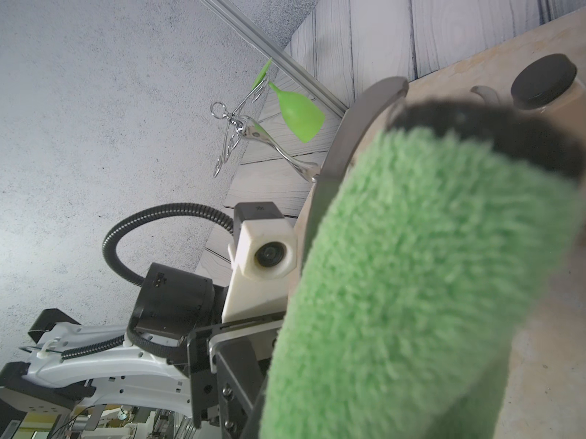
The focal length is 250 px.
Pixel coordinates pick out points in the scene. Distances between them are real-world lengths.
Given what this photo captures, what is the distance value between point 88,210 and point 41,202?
0.08 meters

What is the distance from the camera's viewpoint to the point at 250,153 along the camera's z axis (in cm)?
73.0

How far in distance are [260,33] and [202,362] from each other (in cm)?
73.0

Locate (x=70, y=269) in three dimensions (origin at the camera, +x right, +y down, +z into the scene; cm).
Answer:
(-52.2, 10.9, 58.2)

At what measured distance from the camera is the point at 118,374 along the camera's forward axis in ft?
1.12

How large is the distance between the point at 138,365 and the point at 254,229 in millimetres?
340

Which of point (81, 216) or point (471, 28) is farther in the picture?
point (81, 216)

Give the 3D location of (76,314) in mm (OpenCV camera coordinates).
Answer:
(-527, 217, 599)

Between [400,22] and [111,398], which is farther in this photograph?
[400,22]

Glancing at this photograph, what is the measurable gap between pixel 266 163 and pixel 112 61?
404 mm

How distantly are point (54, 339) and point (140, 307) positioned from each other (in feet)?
0.60

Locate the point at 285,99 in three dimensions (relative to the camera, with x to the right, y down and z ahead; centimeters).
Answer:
(-1.7, -25.1, 57.2)

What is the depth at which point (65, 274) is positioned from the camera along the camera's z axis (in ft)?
1.90

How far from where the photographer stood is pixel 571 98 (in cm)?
21.3

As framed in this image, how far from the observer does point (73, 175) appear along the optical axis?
565 millimetres

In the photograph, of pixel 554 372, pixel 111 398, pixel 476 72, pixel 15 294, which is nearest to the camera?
pixel 554 372

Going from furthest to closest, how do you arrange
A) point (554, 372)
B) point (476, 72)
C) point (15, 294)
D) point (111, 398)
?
point (15, 294)
point (476, 72)
point (111, 398)
point (554, 372)

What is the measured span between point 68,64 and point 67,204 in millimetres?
274

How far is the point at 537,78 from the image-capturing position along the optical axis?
0.23 metres

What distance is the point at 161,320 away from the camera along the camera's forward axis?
0.681 feet

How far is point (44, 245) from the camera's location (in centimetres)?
55.7

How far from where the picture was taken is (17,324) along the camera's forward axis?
552mm

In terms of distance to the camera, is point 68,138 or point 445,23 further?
point 68,138
